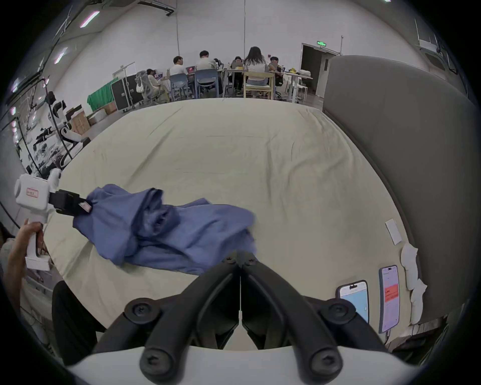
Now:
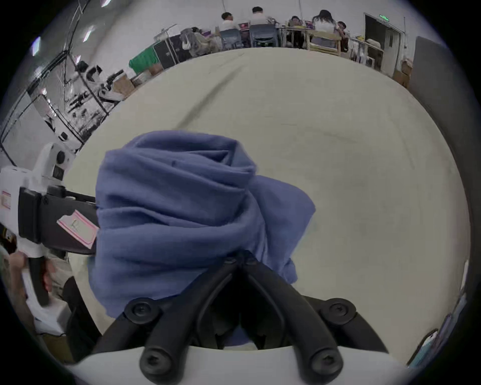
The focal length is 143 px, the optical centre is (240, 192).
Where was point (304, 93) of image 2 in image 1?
[203, 148]
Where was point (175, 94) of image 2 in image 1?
[129, 151]
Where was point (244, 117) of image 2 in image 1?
[166, 171]
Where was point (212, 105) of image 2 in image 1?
[150, 163]
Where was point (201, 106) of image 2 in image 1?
[145, 163]
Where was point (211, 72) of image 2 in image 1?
[153, 132]
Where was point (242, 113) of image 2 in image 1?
[165, 168]
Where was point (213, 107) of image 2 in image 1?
[151, 164]
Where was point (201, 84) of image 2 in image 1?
[145, 144]
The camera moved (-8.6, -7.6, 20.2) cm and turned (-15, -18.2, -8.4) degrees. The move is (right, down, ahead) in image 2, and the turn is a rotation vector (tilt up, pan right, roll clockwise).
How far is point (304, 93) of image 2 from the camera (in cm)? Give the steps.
In image 1: (203, 148)
Lens distortion: too large to triangulate
Depth ≈ 23.4 cm
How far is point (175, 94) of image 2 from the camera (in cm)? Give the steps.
In image 1: (129, 151)
Lens distortion: too large to triangulate
Depth ≈ 35.7 cm
